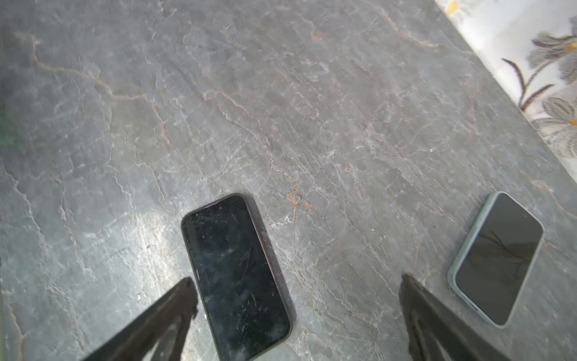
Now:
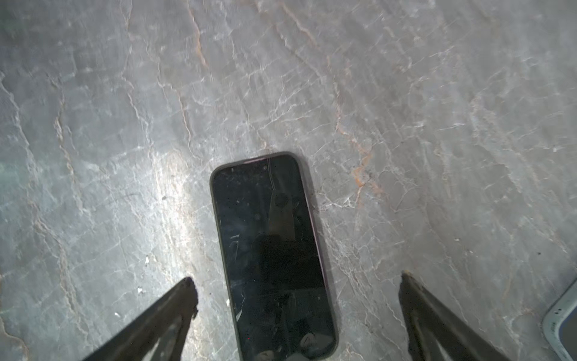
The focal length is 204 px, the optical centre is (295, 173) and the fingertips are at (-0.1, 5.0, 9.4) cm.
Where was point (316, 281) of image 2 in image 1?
[269, 284]
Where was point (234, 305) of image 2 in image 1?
[209, 315]
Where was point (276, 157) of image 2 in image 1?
[227, 198]
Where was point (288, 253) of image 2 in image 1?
[245, 267]
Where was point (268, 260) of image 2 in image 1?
[231, 275]
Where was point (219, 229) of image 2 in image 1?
[192, 260]
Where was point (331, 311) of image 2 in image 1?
[285, 304]
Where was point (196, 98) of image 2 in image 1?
[165, 169]
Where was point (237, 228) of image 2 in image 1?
[205, 256]
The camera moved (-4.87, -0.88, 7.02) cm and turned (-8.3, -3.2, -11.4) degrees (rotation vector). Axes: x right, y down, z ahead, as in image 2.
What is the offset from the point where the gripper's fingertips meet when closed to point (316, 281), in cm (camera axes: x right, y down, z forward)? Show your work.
Match in image 1: (269, 284)
Lens distortion: small
With the camera's turn undone = (269, 284) rotated by (8.3, 3.2, 11.4) degrees = (265, 242)
Parallax in x = 265 − 316 = -51 px
Pixels from centre = 265 − 295 = -30 px
Depth = (focal length × move right − pixels from centre × move ahead) / parallax = (204 × (-4.87) − (-30) × 7.02) / (-51) = (-993.48 − (-210.6)) / (-51) = -782.88 / (-51) = 15.4 cm
Right of the camera ≈ 1.5 cm
Down from the camera ≈ 7.6 cm
From the fingertips = (right, down, depth) − fingertips = (1.5, 7.6, 15.4) − (-0.1, 5.0, 9.4) = (1.6, 2.6, 6.0) cm
Would closing now pinch that exact spot? no
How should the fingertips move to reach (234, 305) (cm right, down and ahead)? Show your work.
Match in image 1: (209, 315)
Lens distortion: small
With the camera's turn undone = (209, 315) rotated by (8.3, 3.2, 11.4) degrees = (207, 256)
Parallax in y = 256 − 305 = -49 px
Pixels from centre = 256 − 173 = 83 px
Depth = (focal length × move down − pixels from centre × move ahead) / parallax = (204 × (-0.88) − 83 × 7.02) / (-49) = (-179.52 − 582.66) / (-49) = -762.18 / (-49) = 15.6 cm
Right of the camera ≈ -4.7 cm
Down from the camera ≈ 9.5 cm
From the fingertips = (right, down, depth) − fingertips = (-4.7, 9.5, 15.6) − (-0.1, 5.0, 9.4) = (-4.6, 4.5, 6.2) cm
Would closing now pinch that exact spot? no
